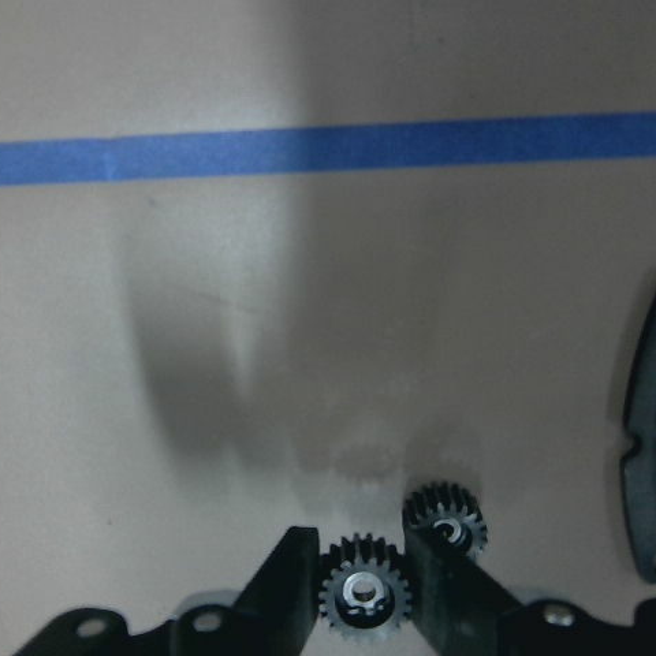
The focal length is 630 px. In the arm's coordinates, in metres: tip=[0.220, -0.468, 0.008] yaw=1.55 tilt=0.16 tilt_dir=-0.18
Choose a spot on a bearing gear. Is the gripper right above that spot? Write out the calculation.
Bearing gear: pixel (446, 506)
Going straight down, the gripper lands at: (360, 557)
Gap right in the image ~ 0.023 m
Gap up in the image ~ 0.008 m
Image right, in the arm's axes = (cos(yaw), sin(yaw)) = (cos(1.55), sin(1.55)) = (0.021, 1.000)
Image up, in the arm's axes = (-sin(yaw), cos(yaw)) = (-1.000, 0.021)
Move = gap right * image right + gap up * image up = 0.023 * (0.021, 1.000) + 0.008 * (-1.000, 0.021) = (-0.008, 0.023) m
Target = tip + move = (0.220, -0.468) + (-0.008, 0.023) = (0.212, -0.445) m
Distance to move = sqrt((-0.008)**2 + 0.023**2) = 0.024 m
Lined up (within 0.02 m)? 0.024 >= 0.02, so no
